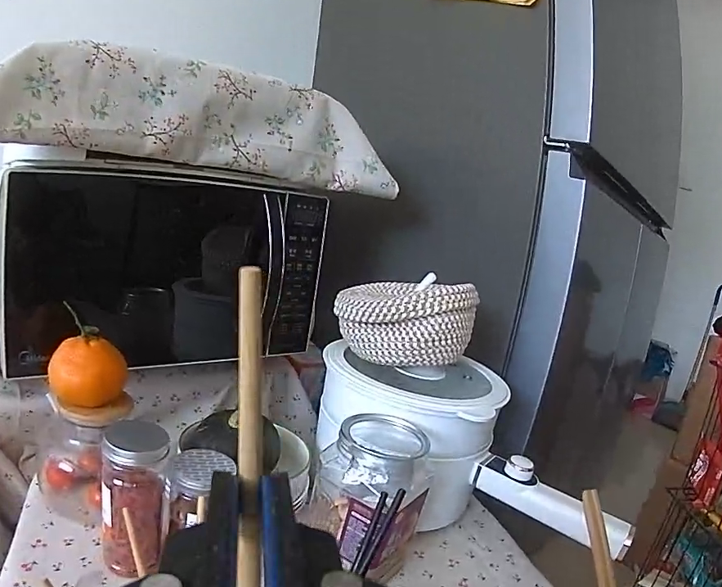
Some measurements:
Query: Depth to the point at (298, 78), please. No need to be exact.
Result: 102 centimetres.
Query: Please tell me the depth of the point at (680, 358) as seen from the camera. No need to be exact.
Result: 238 centimetres.
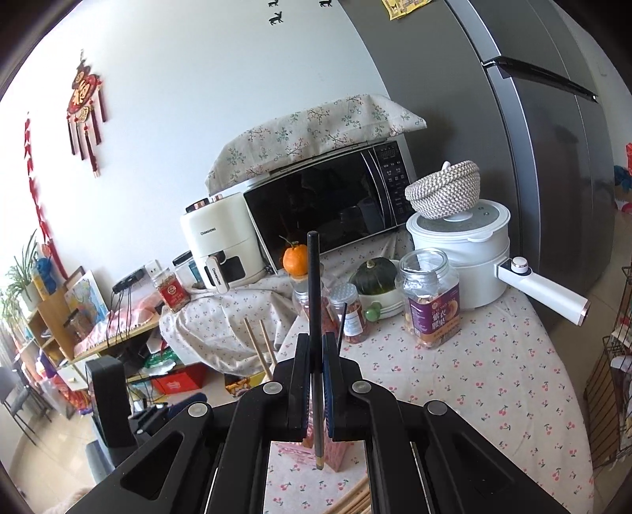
Query: Depth to the point at (206, 292), please. No need to be exact.
Result: 77 centimetres.
Query: Please tell me the depth of the point at (199, 286) as seen from the camera. No need to be exact.
Result: 83 centimetres.
